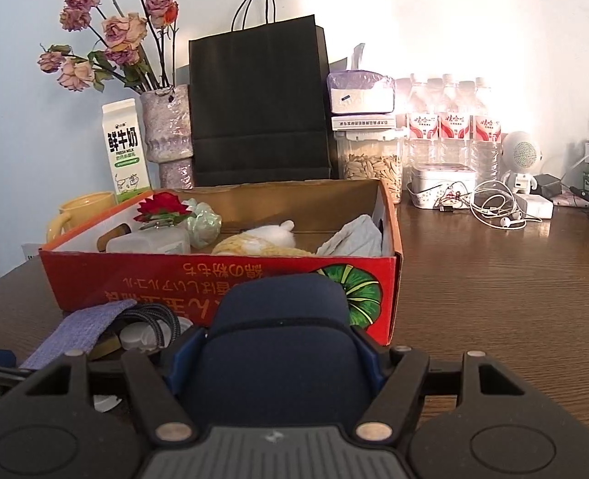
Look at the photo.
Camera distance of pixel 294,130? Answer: 55.9 cm, roughly.
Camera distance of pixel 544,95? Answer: 50.7 cm, roughly.
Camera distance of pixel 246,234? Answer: 29.7 cm, roughly.
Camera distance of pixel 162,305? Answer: 25.6 cm, roughly.
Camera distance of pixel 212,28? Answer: 62.0 cm, roughly.
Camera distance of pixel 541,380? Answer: 17.3 cm, roughly.
